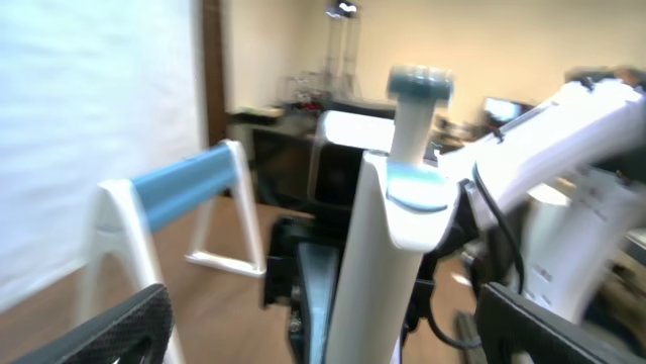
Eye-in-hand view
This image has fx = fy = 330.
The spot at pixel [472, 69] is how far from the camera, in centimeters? Roughly 347.7 cm.
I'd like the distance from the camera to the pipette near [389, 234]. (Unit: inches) Roughly 4.2 in.
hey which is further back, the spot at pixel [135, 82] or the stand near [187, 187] The spot at pixel [135, 82].
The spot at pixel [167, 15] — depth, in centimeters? Roughly 81.6 cm.
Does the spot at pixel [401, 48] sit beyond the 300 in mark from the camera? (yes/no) No.
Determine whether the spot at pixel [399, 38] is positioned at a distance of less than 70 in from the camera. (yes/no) No.
